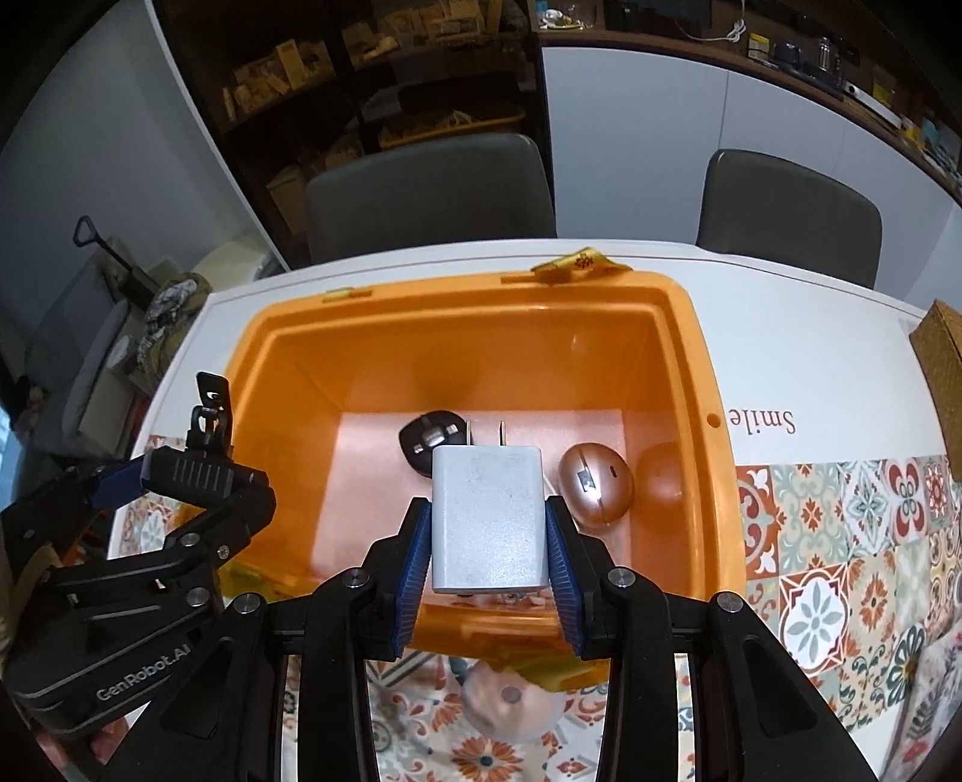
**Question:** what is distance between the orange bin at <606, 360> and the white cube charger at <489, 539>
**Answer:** around 16.9 centimeters

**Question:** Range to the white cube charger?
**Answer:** around 10.8 centimeters

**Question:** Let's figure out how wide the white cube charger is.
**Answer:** around 3.5 centimeters

